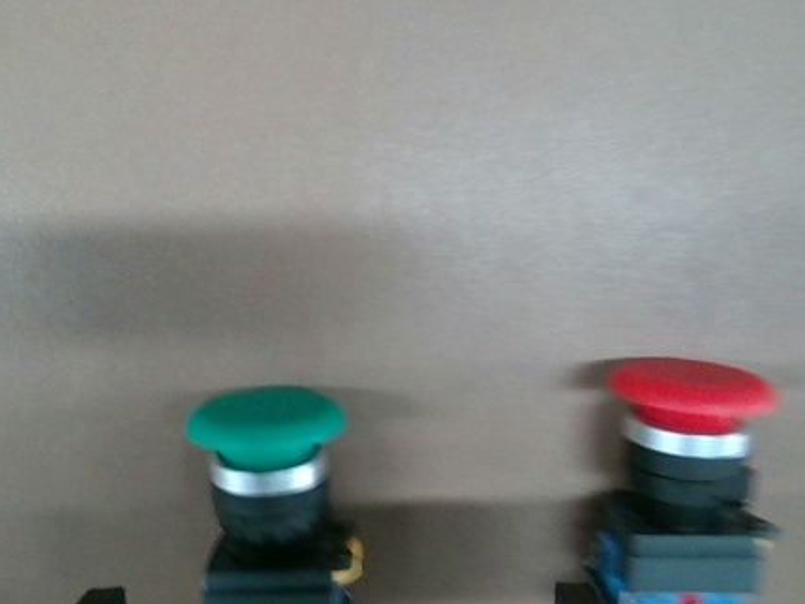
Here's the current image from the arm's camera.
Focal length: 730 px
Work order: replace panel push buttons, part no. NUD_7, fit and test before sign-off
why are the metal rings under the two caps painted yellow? They aren't yellow, the rings under both caps are silver.
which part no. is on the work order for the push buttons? NUD_7
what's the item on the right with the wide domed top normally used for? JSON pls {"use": "pressed by hand to operate a machine or circuit, often to stop it"}
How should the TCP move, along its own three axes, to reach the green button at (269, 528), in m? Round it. 0.02 m to the left / 0.01 m up / 0.01 m forward
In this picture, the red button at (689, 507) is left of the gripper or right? right
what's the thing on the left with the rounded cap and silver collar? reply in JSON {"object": "mushroom-head push button"}
